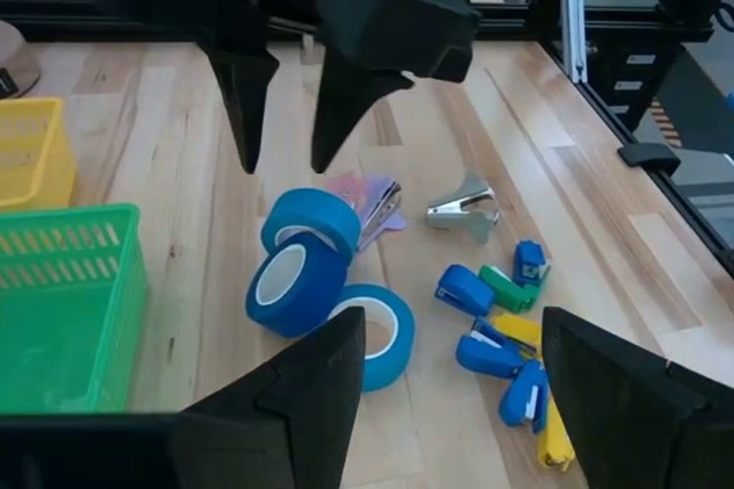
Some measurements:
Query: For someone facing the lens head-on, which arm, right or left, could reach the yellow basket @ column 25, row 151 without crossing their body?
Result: right
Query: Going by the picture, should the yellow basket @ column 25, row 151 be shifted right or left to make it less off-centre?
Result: right
